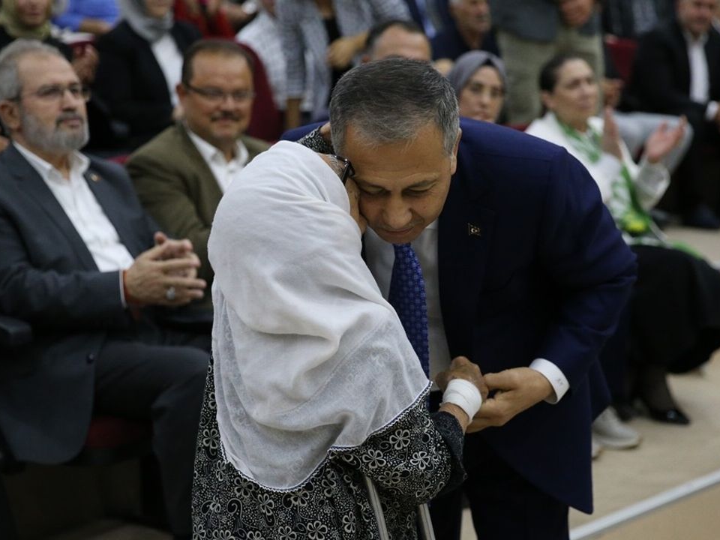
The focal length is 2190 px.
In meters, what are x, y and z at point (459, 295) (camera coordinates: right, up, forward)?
(0.15, -0.04, 3.36)

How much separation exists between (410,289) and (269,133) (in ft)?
17.3

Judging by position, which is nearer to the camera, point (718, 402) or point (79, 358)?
point (79, 358)

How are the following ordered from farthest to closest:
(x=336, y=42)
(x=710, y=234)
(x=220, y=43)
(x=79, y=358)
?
1. (x=710, y=234)
2. (x=336, y=42)
3. (x=220, y=43)
4. (x=79, y=358)

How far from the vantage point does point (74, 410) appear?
5014mm

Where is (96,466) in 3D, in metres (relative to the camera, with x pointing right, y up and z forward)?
(-0.73, -0.54, 6.04)

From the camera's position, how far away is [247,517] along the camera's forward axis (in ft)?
8.82

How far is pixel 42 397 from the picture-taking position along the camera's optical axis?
5.05 meters

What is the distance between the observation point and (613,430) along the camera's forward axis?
672 centimetres

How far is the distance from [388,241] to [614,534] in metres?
2.49

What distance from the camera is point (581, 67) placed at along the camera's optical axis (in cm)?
758

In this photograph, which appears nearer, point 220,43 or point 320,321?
point 320,321

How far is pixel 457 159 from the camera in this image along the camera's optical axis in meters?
3.25

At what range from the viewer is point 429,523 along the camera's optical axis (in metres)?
3.10

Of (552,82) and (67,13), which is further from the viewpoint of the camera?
(67,13)

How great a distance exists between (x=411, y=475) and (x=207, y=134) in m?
3.84

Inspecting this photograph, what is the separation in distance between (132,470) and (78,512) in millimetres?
251

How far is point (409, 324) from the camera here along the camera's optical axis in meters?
3.24

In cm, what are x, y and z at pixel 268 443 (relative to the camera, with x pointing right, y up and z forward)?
(-11, -21, 261)

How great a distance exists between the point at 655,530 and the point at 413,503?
283cm

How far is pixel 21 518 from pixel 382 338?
337 centimetres

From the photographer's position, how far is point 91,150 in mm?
7678

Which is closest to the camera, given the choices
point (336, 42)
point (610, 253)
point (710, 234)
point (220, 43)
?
point (610, 253)
